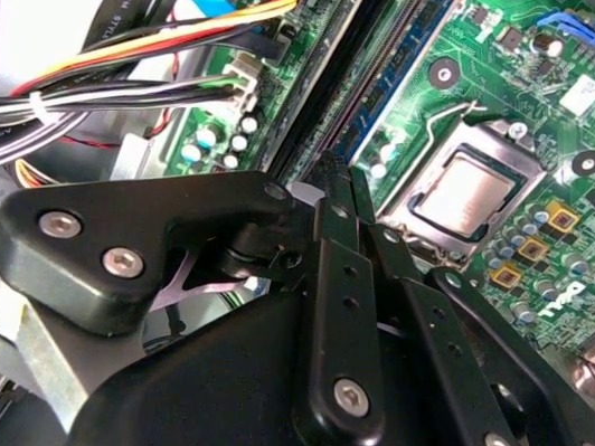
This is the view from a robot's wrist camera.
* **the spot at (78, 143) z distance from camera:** 204 millimeters.
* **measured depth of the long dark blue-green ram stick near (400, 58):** 161 millimeters.
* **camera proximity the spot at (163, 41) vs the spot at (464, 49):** The spot at (163, 41).
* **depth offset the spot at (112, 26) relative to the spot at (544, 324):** -116 millimeters.
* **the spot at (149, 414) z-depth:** 58 millimeters.
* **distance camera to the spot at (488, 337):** 107 millimeters.
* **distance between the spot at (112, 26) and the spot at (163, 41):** 14 millimeters.
